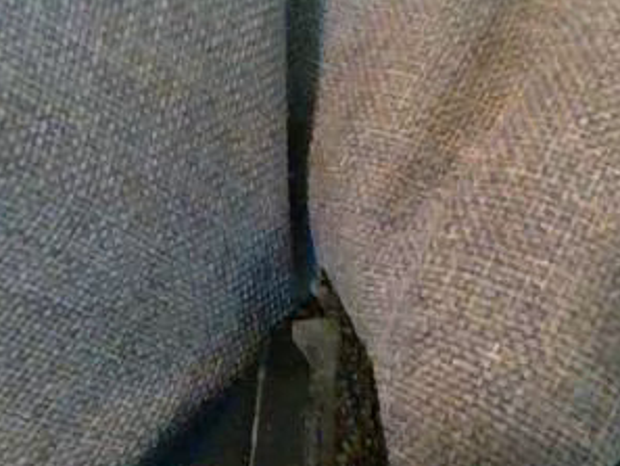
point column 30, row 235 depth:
0.079 metres
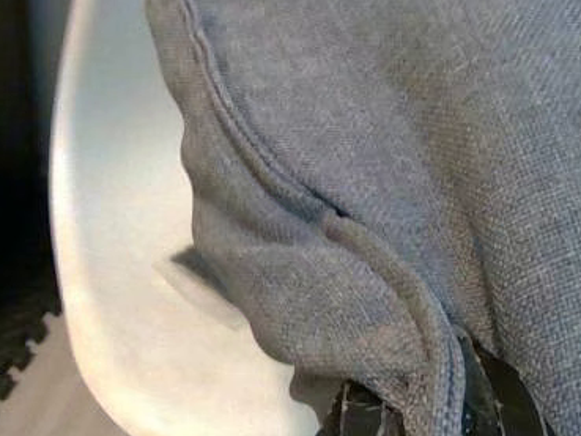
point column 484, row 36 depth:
0.125 metres
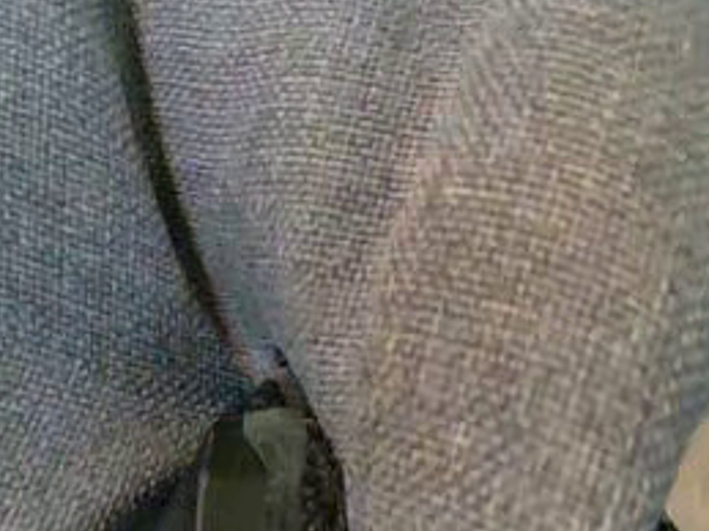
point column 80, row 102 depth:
0.103 metres
